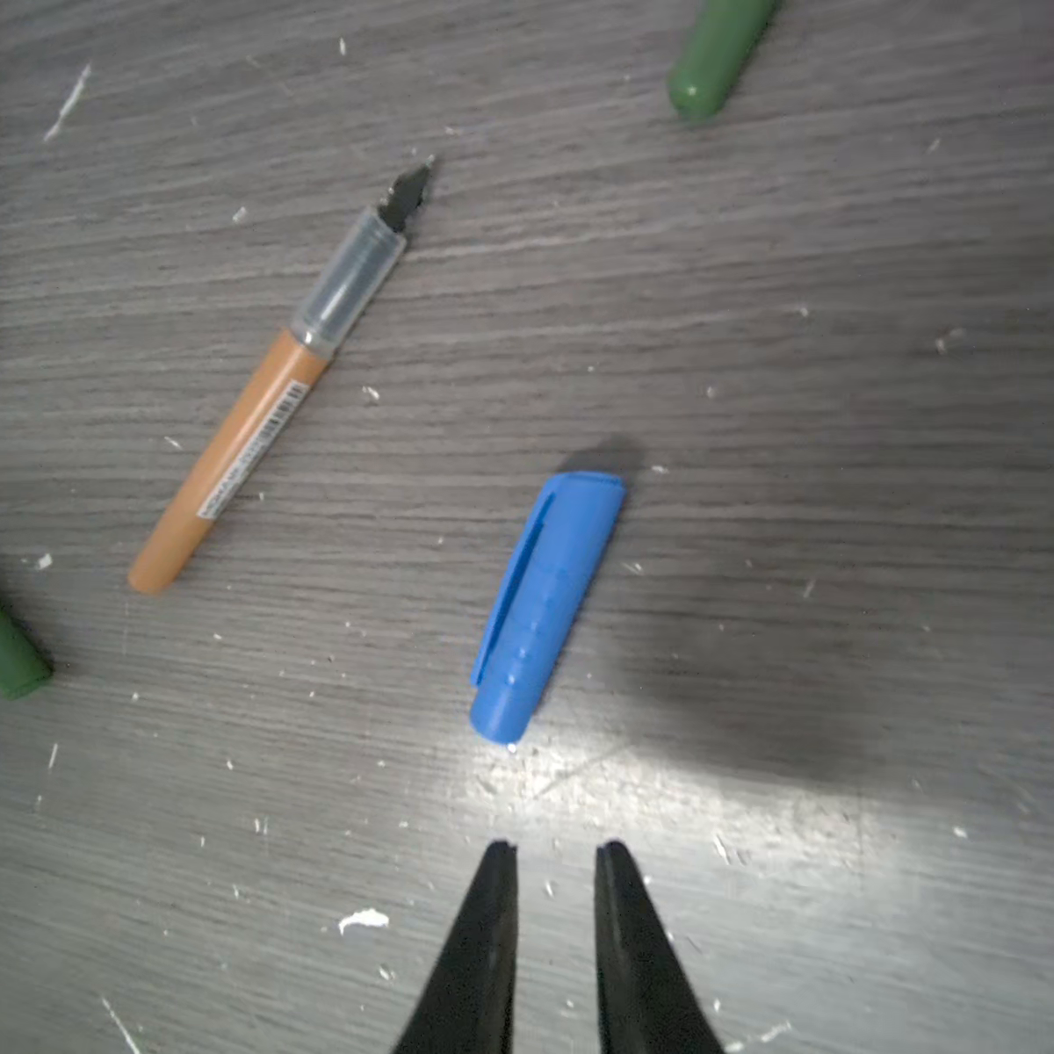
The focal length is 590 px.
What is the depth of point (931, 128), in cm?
10.1
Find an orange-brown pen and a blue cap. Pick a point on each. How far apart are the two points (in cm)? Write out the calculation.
Orange-brown pen: pixel (301, 353), depth: about 13.3 cm
Blue cap: pixel (559, 551), depth: about 11.8 cm
Difference in the image plane: about 7.1 cm
Depth difference = 13.3 - 11.8 = 1.5 cm
Distance = sqrt(difference in the image plane^2 + depth difference^2) = sqrt(7.1^2 + 1.5^2) = 7.3 cm
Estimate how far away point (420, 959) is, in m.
0.153
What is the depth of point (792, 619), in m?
0.117
